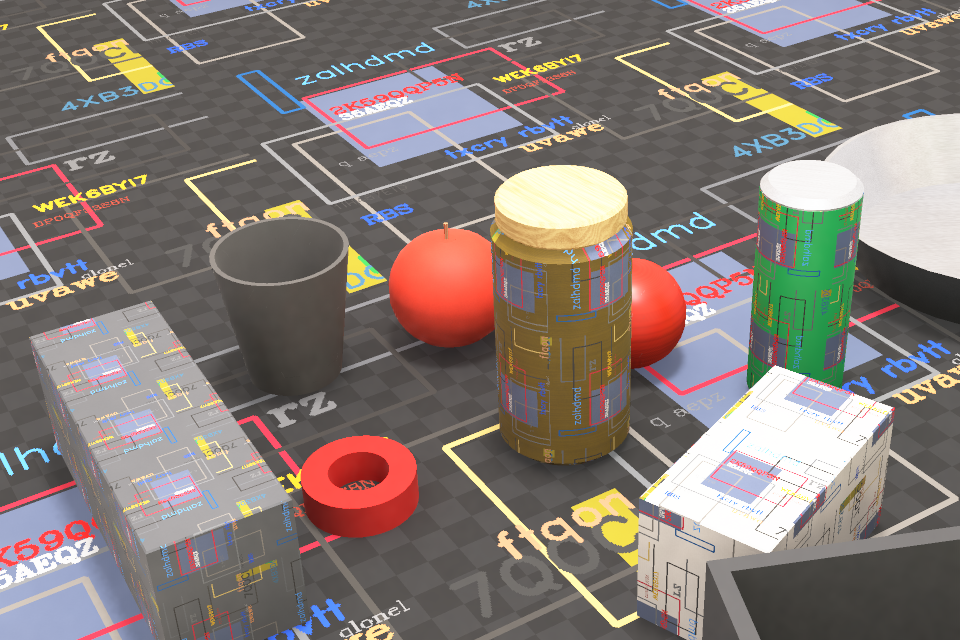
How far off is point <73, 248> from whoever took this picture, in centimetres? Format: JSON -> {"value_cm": 98.9}
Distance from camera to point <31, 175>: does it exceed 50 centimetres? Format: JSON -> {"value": true}
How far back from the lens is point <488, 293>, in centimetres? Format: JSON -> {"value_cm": 82.7}
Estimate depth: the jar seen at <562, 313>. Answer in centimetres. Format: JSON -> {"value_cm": 70.2}
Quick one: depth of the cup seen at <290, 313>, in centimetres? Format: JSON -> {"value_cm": 78.7}
